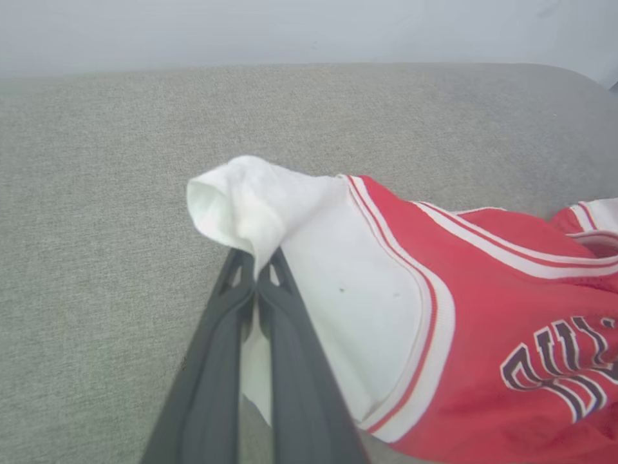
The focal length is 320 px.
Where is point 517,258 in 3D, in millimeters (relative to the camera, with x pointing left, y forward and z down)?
(-144, 236, 18)

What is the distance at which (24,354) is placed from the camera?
149 mm

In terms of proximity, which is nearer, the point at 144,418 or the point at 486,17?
the point at 144,418

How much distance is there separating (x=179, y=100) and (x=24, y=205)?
15.9cm

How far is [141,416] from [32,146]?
0.22 metres

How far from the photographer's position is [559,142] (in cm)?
37.5

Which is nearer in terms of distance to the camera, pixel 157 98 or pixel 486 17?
pixel 157 98

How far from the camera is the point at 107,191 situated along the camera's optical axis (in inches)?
8.27

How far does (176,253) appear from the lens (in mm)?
198

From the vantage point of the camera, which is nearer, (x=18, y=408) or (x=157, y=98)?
(x=18, y=408)

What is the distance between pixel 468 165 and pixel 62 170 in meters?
0.35

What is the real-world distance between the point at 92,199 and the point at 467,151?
0.33 meters

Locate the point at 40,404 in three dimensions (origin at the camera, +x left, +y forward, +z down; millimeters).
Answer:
(136, 142, 89)

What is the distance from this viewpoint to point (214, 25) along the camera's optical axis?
421 millimetres

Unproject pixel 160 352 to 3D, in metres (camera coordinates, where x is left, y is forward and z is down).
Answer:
(0.082, 0.168, 0.067)

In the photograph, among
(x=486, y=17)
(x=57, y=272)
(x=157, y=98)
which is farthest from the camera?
(x=486, y=17)

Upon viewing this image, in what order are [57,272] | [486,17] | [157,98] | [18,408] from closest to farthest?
1. [18,408]
2. [57,272]
3. [157,98]
4. [486,17]

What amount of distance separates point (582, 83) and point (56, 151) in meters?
0.69

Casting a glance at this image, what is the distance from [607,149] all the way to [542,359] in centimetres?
34.3

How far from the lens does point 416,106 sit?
350mm

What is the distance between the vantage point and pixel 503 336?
0.662 feet

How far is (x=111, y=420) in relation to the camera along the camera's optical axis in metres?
0.15

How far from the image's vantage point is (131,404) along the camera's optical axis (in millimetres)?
153
